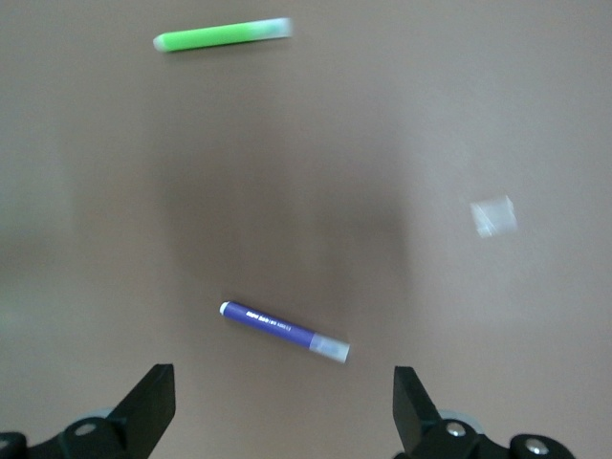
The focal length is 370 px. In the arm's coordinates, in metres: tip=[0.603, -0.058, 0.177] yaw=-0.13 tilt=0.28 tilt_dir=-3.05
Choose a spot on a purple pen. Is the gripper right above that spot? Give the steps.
Purple pen: pixel (321, 344)
Going straight down, the gripper lands at: (351, 272)
Gap right in the picture ≈ -0.026 m
Gap up in the picture ≈ -0.067 m
Picture right, in the arm's axes = (cos(yaw), sin(yaw)) = (cos(-0.13), sin(-0.13)) = (0.992, -0.130)
Picture up, in the arm's axes = (-sin(yaw), cos(yaw)) = (0.130, 0.992)
Move = gap right · picture right + gap up · picture up = -0.026 · (0.992, -0.130) + (-0.067) · (0.130, 0.992) = (-0.035, -0.063) m
Target = tip + move = (0.603, -0.058) + (-0.035, -0.063) = (0.568, -0.121) m
Distance to move = √((-0.035)² + (-0.063)²) = 0.072 m
Lined up (within 0.02 m)? 0.072 ≥ 0.02, so no
